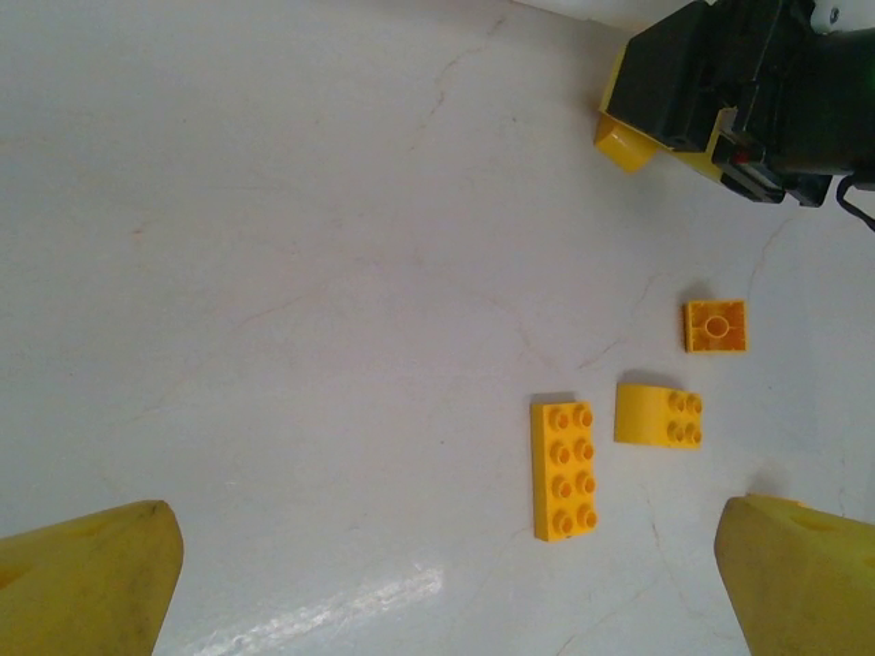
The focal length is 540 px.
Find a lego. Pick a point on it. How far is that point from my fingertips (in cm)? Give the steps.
Where the fingertips would meet: pixel (447, 527), depth ≈ 9.4 cm
Lego: pixel (563, 451), depth ≈ 25.5 cm
Ahead = object depth − fingertip depth = 25.5 − 9.4 = 16.1 cm
Right of the fingertips ≈ 5.8 cm
Down from the fingertips ≈ 2.4 cm
Distance = √(ahead² + right² + down²) = √(16.1² + 5.8² + 2.4²) = 17.3 cm
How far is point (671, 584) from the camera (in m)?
0.31
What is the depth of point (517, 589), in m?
0.25
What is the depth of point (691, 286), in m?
0.34
